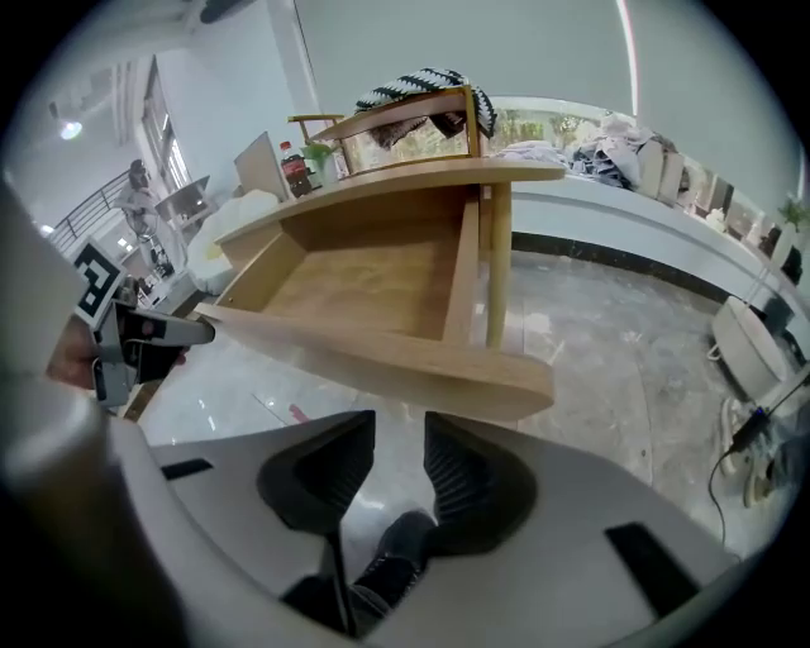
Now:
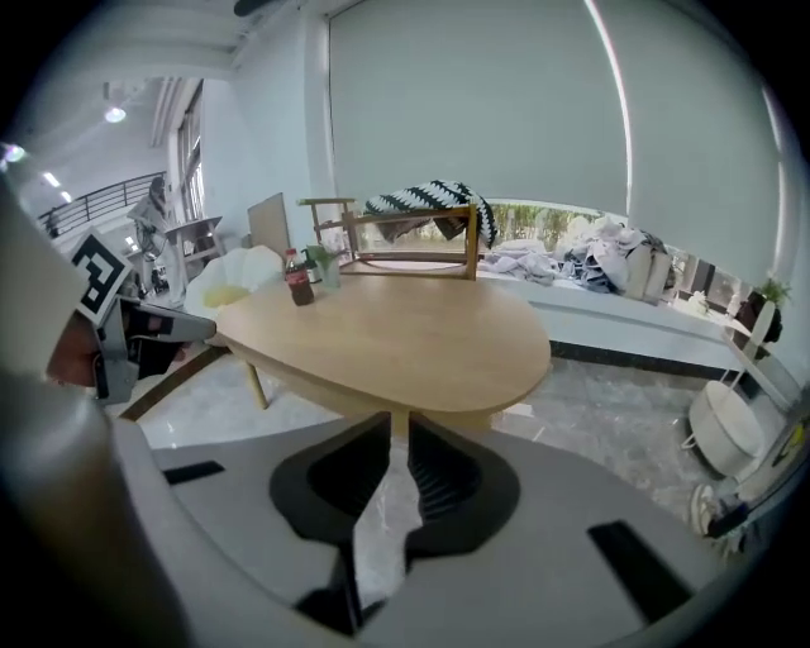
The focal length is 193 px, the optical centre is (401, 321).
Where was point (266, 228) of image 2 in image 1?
[256, 173]
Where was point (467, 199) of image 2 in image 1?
[460, 81]
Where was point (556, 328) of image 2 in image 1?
[569, 225]
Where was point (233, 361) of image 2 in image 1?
hidden
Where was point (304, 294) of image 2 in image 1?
[302, 183]
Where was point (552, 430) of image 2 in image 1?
[576, 319]
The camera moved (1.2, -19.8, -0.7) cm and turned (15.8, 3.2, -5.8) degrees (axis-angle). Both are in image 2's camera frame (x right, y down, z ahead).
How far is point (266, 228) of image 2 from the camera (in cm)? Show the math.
Same point in image 1: (256, 173)
Lens distortion: too large to triangulate
Estimated depth ≈ 133.4 cm
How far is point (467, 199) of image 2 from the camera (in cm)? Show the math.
Same point in image 1: (460, 81)
Lens distortion: too large to triangulate
Estimated depth ≈ 52.5 cm
